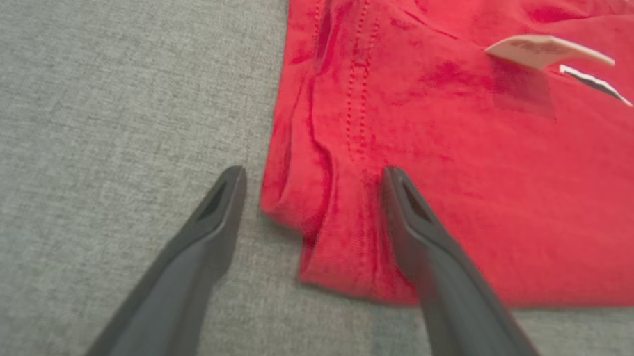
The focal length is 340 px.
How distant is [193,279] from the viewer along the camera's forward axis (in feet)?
0.229

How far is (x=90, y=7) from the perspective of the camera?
0.121 meters

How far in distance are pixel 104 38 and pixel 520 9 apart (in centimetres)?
19.9

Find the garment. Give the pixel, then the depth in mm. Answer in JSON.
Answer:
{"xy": [519, 198], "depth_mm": 116}

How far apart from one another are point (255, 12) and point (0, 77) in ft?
0.309

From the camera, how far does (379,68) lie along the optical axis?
12.6 centimetres

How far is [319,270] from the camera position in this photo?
9.0 centimetres

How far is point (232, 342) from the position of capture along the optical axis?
0.084 meters

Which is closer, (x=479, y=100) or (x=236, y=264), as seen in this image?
(x=236, y=264)

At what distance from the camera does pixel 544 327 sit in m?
0.103

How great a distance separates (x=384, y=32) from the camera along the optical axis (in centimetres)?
12.7

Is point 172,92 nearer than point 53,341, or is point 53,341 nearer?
point 53,341

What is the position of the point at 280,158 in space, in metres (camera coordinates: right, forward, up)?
(-0.011, 0.107, 0.007)

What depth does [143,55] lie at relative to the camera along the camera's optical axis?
115 millimetres

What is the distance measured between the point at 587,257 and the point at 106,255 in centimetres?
14.3

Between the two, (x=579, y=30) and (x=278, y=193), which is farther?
(x=579, y=30)

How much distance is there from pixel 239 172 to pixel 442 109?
0.263ft

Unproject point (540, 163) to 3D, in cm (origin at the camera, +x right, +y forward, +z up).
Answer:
(8.2, 12.6, 0.5)
